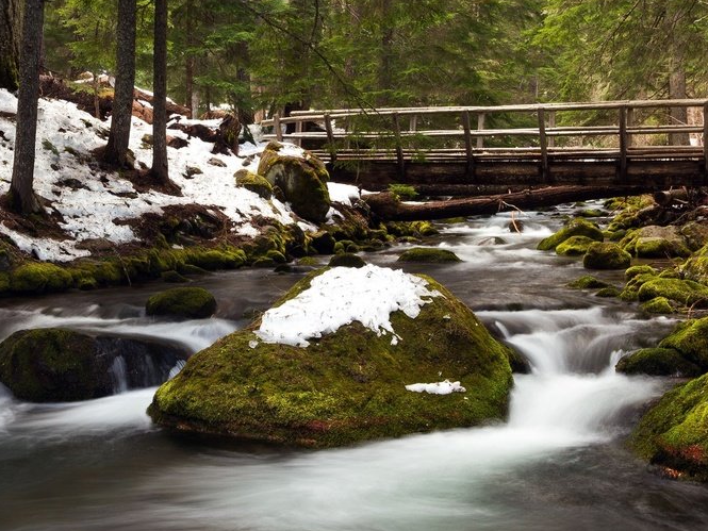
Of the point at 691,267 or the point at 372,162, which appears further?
the point at 372,162

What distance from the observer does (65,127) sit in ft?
44.4

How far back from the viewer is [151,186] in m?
13.3

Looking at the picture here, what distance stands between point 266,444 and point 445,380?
1.60 metres

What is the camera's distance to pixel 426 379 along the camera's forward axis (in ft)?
19.7

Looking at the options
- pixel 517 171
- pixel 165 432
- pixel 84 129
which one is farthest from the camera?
pixel 517 171

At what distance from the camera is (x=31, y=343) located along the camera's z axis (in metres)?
6.86

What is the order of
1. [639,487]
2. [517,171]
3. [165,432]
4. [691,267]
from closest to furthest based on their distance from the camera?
1. [639,487]
2. [165,432]
3. [691,267]
4. [517,171]

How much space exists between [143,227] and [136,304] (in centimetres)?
283

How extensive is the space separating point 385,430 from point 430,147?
38.3ft

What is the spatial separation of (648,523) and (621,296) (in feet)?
18.8

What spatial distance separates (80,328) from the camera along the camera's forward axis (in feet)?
27.2

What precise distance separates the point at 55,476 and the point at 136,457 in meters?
0.63

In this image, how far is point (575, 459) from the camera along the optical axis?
566 centimetres

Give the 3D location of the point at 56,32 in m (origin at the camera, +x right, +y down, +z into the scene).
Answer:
(-10.62, -8.35, 24.54)

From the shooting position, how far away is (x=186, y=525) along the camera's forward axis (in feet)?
14.7

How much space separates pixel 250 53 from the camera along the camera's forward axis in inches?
733

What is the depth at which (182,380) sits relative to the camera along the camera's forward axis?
6044 millimetres

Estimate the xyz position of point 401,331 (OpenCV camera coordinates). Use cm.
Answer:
(41, 57, 625)

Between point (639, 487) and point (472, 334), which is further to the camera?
point (472, 334)

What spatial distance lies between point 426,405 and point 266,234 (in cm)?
848

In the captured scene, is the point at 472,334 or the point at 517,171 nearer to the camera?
the point at 472,334

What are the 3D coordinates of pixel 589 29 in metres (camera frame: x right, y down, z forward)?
(6.08, -6.16, 19.21)
